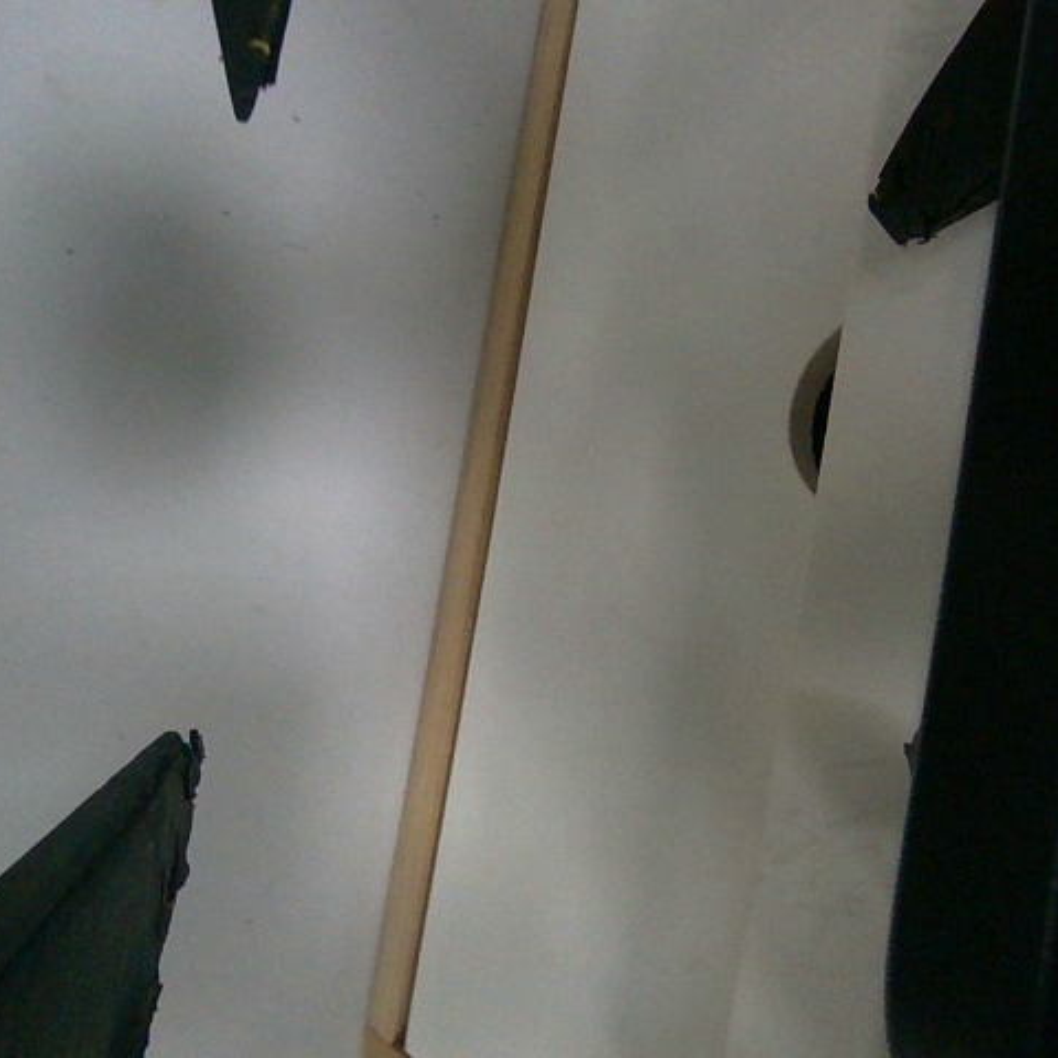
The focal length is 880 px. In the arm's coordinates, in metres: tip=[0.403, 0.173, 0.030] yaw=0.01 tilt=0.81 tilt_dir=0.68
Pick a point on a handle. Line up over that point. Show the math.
Handle: at (1019, 574)
Spot straight below the gripper: (514, 736)
Gap right in the image ≈ 0.004 m
Gap up in the image ≈ 0.023 m
Image right, in the arm's axes = (cos(yaw), sin(yaw)) = (cos(0.01), sin(0.01)) = (1.000, 0.010)
Image up, in the arm's axes = (-sin(yaw), cos(yaw)) = (-0.010, 1.000)
Move = gap right · image right + gap up · image up = 0.004 · (1.000, 0.010) + 0.023 · (-0.010, 1.000) = (0.004, 0.023) m
New position = tip + move = (0.403, 0.173) + (0.004, 0.023) = (0.407, 0.196) m
Distance to move = √(0.004² + 0.023²) = 0.023 m
Lined up before moving (within 0.02 m)? 0.023 ≥ 0.02, so no
